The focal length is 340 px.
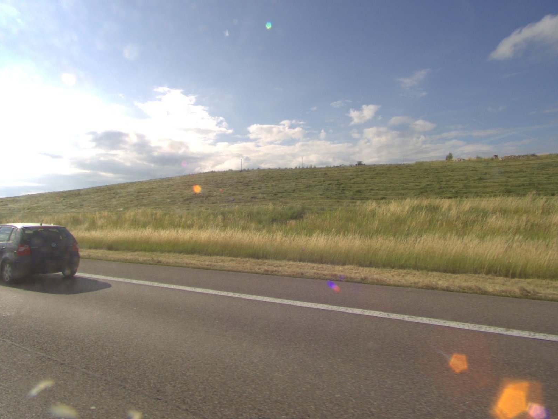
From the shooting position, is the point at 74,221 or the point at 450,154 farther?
the point at 450,154

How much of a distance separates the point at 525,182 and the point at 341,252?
3534cm

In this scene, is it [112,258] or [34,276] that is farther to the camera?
[112,258]

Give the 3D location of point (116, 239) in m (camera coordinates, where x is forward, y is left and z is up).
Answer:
(18.65, 9.13, -1.63)

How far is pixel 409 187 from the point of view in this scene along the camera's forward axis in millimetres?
41911

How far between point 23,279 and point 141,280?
262 cm

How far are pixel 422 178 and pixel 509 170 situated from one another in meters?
10.9

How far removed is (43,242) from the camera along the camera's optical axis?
7.79m

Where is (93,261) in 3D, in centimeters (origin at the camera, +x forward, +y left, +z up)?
(1286, 718, -193)

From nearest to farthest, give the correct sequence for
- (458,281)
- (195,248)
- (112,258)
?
(458,281) → (112,258) → (195,248)

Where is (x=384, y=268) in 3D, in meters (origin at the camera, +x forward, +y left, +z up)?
(11.47, -3.46, -1.86)

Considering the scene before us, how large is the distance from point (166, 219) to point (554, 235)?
2614cm

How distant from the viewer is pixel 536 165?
53203 mm

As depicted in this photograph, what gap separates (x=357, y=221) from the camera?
24.2 meters

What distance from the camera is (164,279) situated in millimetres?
8826

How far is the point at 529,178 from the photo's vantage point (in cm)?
3960

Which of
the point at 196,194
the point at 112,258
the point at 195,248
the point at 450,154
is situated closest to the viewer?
the point at 112,258

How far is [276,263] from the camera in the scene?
484 inches

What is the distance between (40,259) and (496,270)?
1210 cm

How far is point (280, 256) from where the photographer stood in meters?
13.5

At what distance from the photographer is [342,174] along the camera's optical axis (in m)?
64.7

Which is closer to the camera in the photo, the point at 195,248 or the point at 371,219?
the point at 195,248

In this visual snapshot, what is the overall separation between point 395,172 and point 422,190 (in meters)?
21.3
